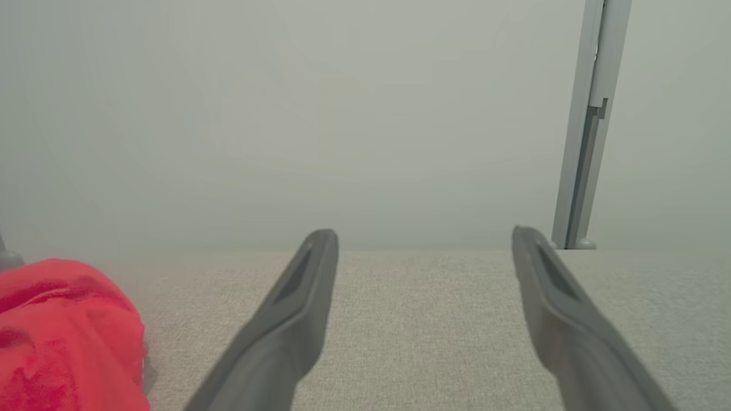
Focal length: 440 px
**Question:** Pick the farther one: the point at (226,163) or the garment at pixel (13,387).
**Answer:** point at (226,163)

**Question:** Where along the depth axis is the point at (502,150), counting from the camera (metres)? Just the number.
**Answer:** 0.708

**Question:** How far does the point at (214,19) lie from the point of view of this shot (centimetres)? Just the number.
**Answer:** 66.7

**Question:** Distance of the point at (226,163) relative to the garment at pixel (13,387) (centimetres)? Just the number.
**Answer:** 52.0

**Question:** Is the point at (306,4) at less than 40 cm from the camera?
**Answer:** no

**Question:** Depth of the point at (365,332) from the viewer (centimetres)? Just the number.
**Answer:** 34.3

